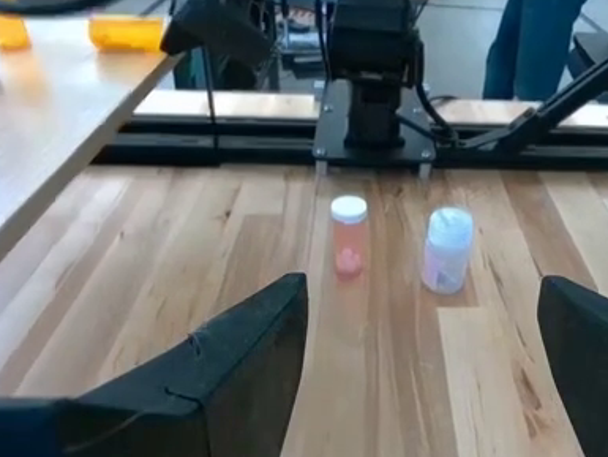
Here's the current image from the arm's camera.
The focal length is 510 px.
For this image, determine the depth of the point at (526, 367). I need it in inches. Its depth is about 13 inches.
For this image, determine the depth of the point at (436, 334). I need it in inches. Its depth is about 14 inches.
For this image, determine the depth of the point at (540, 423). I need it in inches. Its depth is about 11 inches.
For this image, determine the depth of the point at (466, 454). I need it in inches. Its depth is about 11 inches.
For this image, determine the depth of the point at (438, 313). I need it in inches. Its depth is about 14 inches.
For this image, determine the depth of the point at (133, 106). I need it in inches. Its depth is about 14 inches.
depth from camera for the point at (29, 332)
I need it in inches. 15 inches, roughly.
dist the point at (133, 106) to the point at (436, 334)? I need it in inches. roughly 10 inches
